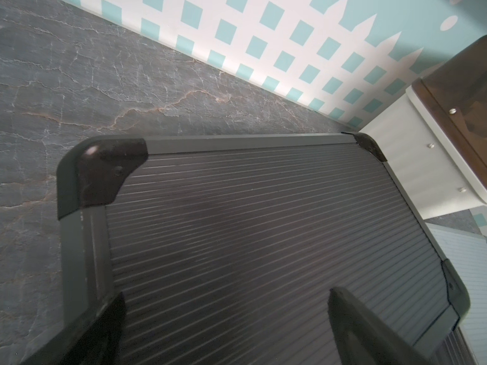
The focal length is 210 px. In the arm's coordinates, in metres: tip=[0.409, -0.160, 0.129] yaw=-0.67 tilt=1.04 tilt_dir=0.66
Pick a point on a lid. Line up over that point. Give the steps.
Lid: at (472, 93)
Spot straight below the gripper: (208, 303)
Offset right in the picture ≈ 0.314 m
Offset up in the picture ≈ 0.219 m
Picture right, in the arm's axes = (cos(yaw), sin(yaw)) = (cos(-0.67), sin(-0.67)) = (0.784, -0.621)
Picture up, in the arm's axes = (-sin(yaw), cos(yaw)) = (0.621, 0.784)
Move = offset right × picture right + offset up × picture up = 0.314 × (0.784, -0.621) + 0.219 × (0.621, 0.784) = (0.382, -0.023) m
Target = tip + move = (0.409, -0.160) + (0.382, -0.023) = (0.791, -0.183) m
Distance to move = √(0.382² + (-0.023)²) = 0.383 m
Lined up already (within 0.02 m)? 0.383 ≥ 0.02, so no
